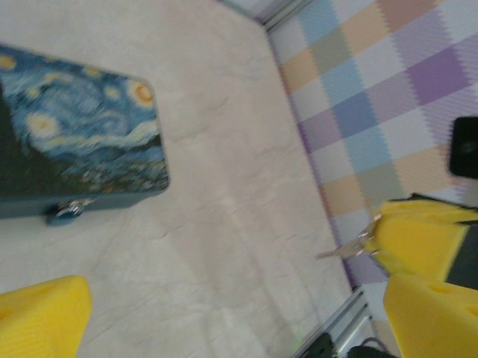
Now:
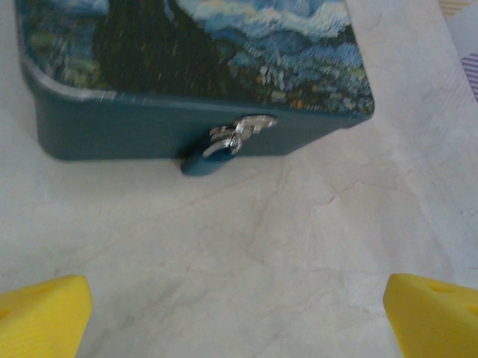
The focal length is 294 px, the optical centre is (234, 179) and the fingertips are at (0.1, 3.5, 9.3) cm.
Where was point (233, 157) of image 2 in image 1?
[79, 215]
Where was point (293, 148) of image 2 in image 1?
[133, 203]
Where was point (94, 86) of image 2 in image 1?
out of view
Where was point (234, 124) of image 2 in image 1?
[68, 202]
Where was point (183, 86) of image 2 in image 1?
[30, 190]
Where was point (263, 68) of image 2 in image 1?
[85, 173]
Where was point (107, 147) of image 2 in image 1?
out of view
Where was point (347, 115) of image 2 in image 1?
[145, 192]
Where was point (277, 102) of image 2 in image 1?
[93, 191]
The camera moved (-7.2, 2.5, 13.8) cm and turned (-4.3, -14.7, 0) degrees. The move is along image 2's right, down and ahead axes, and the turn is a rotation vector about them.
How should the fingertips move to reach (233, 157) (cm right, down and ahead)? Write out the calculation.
Same point in image 1: (79, 215)
Lens distortion: small
Without the rotation = (79, 215) rotated by (4.3, 14.7, 0) degrees = (166, 190)
Shift in x = 166 − 233 = -67 px
Pixels from centre = 166 − 234 = -68 px
Depth = (focal length × move right − pixels from centre × move ahead) / shift = (294 × (-7.2) − (-68) × 13.8) / (-67) = (-2116.8 − (-938.4)) / (-67) = -1178.4 / (-67) = 17.6 cm
Right of the camera = (x − centre x) × depth / focal length = (233 − 234) × 17.6 / 294 = -0.1 cm
Down from the camera = (y − centre y) × depth / focal length = (157 − 179) × 17.6 / 294 = -1.3 cm
From the fingertips = (right, down, depth) − fingertips = (-0.1, -1.3, 17.6) − (0.1, 3.5, 9.3) = (-0.2, -4.8, 8.3) cm
Between the fingers? no
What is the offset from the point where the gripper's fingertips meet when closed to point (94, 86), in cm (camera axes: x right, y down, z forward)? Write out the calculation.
Same point in image 1: out of view, so can't triangulate
Estimated depth ≈ 8.9 cm
Right of the camera = (x − centre x) × depth / focal length = (94 − 234) × 8.9 / 294 = -4.2 cm
Down from the camera = (y − centre y) × depth / focal length = (86 − 179) × 8.9 / 294 = -2.8 cm
From the fingertips = (right, down, depth) − fingertips = (-4.2, -2.8, 8.9) − (0.1, 3.5, 9.3) = (-4.3, -6.3, -0.4) cm
Between the fingers? no
